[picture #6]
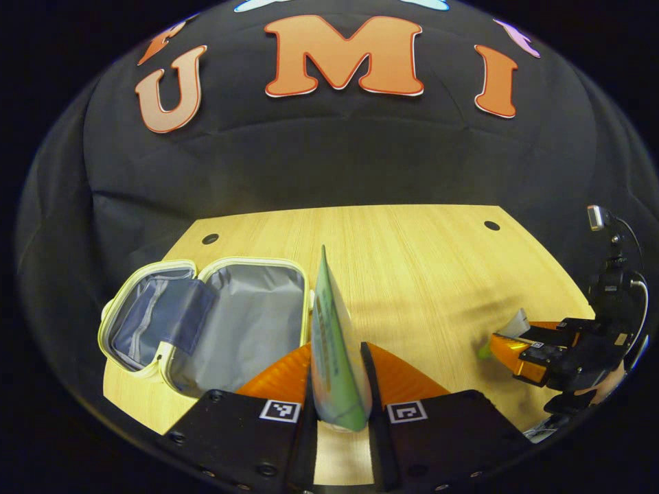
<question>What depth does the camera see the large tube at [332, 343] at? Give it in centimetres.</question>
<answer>9.7</answer>
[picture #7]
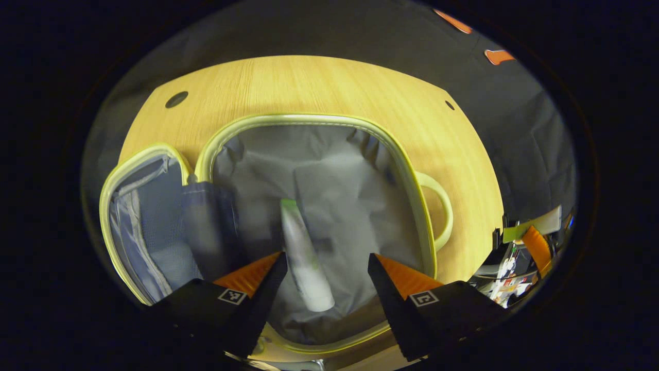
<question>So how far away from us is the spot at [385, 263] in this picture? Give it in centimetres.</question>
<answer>11.4</answer>
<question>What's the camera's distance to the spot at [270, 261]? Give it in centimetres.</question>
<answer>11.9</answer>
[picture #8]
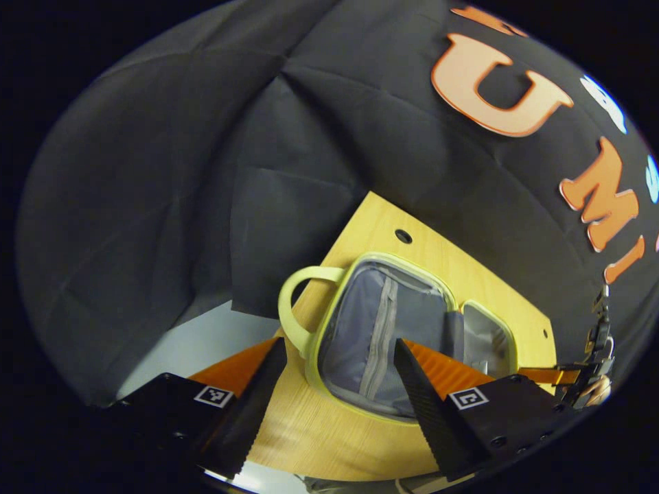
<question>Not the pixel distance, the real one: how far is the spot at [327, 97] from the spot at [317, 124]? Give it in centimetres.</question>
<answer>9.6</answer>
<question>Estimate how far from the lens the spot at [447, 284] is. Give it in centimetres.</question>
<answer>46.2</answer>
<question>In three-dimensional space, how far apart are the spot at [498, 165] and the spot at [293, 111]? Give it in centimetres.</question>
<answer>53.9</answer>
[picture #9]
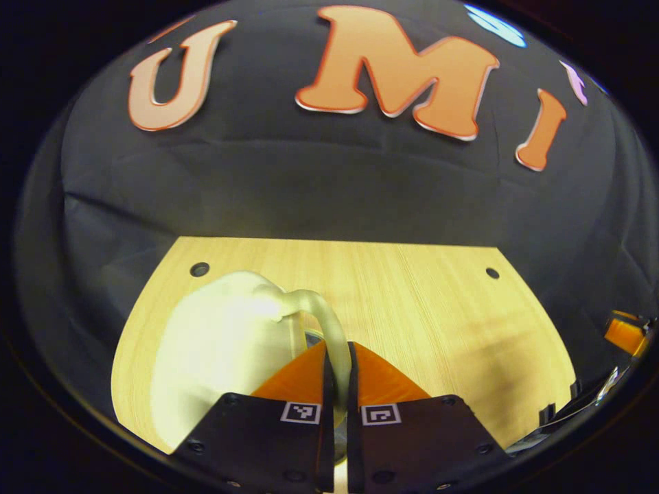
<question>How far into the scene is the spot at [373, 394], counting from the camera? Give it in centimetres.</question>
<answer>7.5</answer>
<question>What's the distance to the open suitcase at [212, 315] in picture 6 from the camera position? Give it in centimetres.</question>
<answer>37.2</answer>
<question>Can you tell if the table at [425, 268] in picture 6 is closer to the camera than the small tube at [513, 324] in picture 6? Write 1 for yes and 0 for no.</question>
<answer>0</answer>
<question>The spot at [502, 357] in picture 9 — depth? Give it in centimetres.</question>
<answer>27.0</answer>
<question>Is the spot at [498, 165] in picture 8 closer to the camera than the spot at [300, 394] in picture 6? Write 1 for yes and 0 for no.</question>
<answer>0</answer>
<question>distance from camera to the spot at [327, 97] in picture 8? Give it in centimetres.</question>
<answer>42.3</answer>
